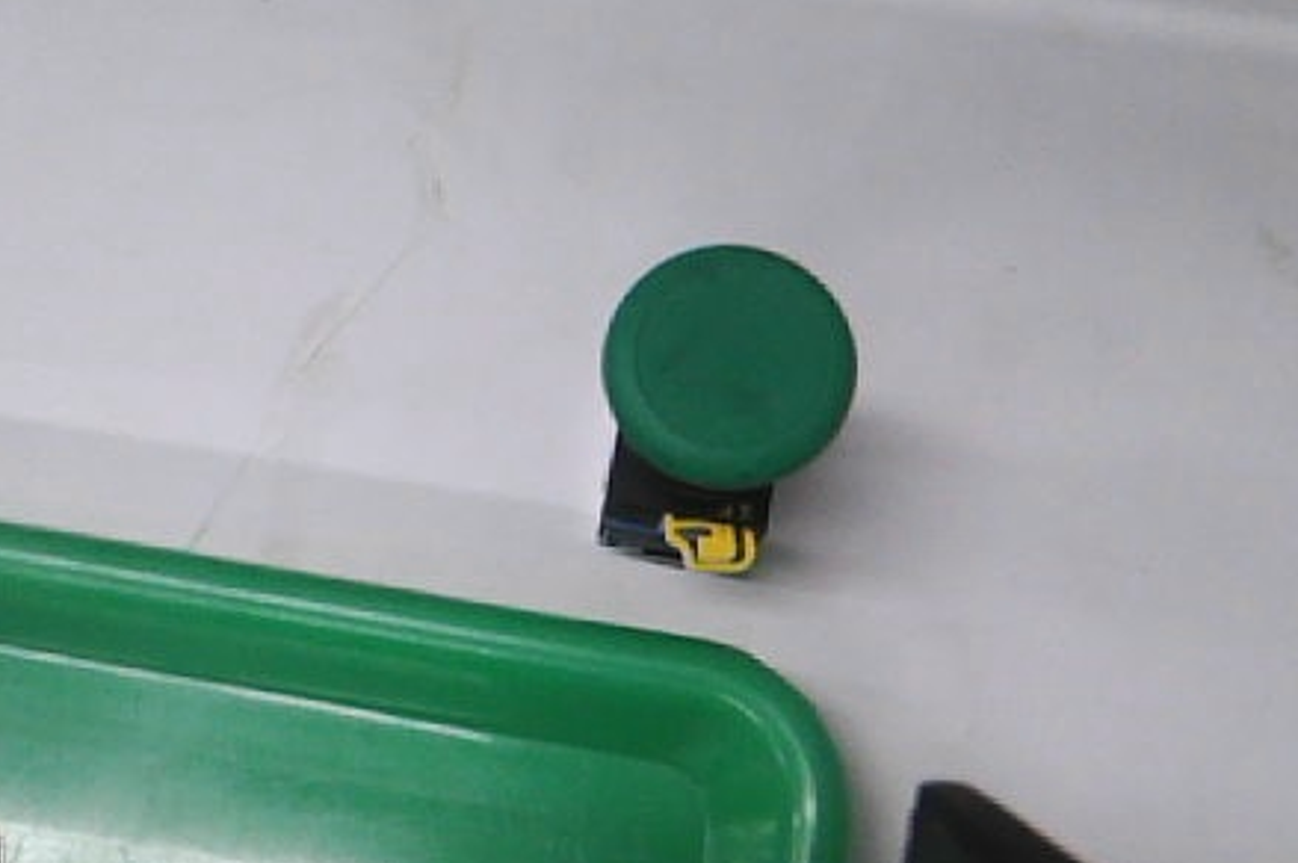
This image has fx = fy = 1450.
The green cap seen at (728, 362) is roughly 38 millimeters across.
